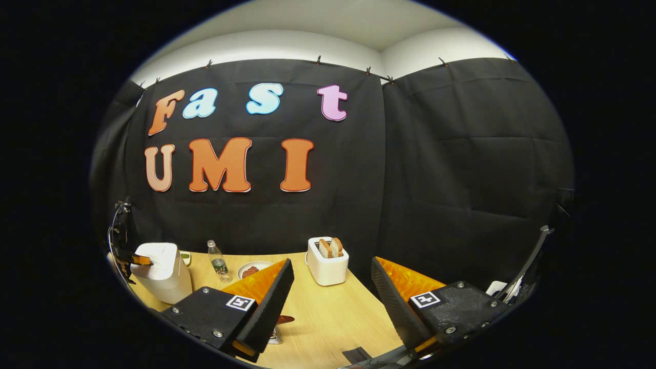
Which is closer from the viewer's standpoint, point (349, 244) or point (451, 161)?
point (451, 161)

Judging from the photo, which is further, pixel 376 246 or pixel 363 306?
pixel 376 246

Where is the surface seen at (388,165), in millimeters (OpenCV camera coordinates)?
(372, -163, 1004)

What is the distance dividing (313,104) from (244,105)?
39.1cm

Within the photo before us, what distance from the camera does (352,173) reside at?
37.65 inches

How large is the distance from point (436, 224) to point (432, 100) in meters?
0.791

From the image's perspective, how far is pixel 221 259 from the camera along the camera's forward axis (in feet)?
1.525

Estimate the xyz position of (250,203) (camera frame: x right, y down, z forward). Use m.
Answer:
(-0.419, 0.090, 0.777)

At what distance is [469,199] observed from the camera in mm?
555

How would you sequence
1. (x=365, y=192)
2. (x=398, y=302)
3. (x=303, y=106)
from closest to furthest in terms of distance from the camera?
(x=398, y=302)
(x=303, y=106)
(x=365, y=192)

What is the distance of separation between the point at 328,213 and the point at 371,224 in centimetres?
32.7

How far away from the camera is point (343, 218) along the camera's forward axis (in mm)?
977

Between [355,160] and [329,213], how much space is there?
1.290ft

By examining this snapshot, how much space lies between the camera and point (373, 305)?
41.0cm

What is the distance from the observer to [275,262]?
0.705 metres

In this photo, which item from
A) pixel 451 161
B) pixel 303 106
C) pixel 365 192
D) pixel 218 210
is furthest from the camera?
pixel 365 192

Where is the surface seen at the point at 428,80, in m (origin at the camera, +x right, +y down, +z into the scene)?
(0.606, -0.758, 0.664)

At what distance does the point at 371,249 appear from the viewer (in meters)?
1.084

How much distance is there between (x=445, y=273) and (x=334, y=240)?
66.3cm

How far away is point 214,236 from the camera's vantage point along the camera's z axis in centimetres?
70.9

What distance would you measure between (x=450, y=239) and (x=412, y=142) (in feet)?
2.101

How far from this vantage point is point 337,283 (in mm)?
548

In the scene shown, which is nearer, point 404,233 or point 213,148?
point 213,148
